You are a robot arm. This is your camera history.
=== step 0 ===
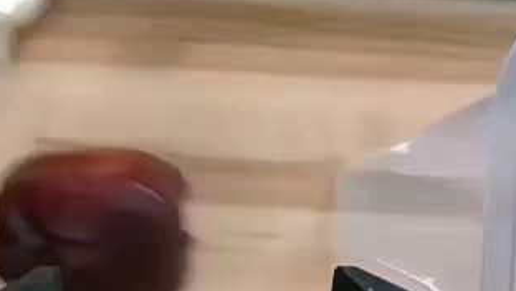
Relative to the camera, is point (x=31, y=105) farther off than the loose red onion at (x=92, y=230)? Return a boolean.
true
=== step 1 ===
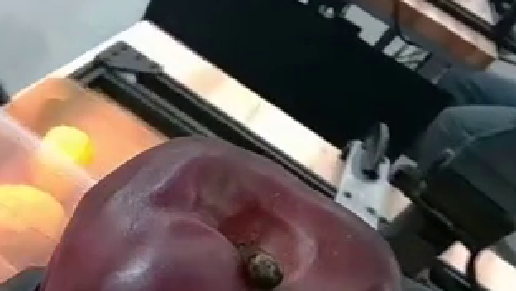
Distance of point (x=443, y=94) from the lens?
148.6 cm
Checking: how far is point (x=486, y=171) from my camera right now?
50.1 cm
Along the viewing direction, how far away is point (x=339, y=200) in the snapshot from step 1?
59.8 cm
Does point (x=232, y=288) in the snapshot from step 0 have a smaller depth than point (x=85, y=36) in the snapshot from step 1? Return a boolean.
true
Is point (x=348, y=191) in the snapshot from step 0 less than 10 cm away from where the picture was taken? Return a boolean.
false
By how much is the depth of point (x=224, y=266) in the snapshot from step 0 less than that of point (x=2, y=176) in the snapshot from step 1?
4.4 cm
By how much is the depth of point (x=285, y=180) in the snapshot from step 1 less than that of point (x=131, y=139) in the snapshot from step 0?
12.6 cm
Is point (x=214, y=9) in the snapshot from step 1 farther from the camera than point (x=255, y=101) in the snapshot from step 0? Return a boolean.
true
